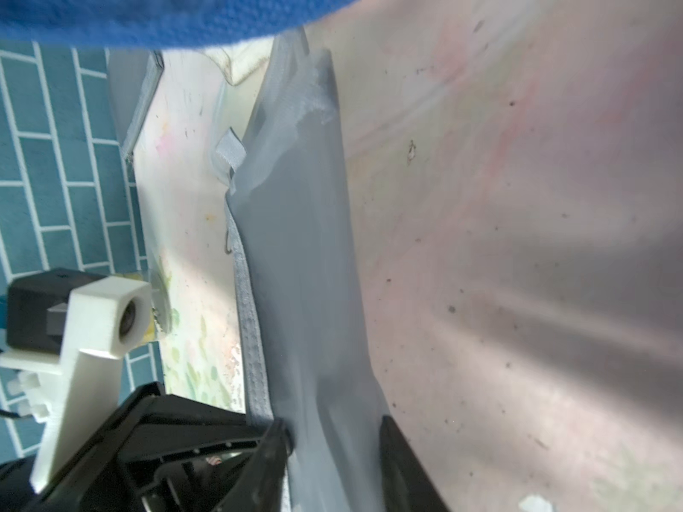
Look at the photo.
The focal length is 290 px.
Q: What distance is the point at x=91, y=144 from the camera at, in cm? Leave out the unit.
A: 44.1
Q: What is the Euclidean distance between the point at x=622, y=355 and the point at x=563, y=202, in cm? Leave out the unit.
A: 4.5
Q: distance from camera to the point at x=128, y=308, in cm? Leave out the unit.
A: 11.2
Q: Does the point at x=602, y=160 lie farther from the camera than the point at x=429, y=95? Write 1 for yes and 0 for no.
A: 0
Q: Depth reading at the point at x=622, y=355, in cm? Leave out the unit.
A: 8.8
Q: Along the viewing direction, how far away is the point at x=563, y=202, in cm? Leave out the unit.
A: 9.2
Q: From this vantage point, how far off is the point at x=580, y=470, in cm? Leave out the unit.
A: 9.8
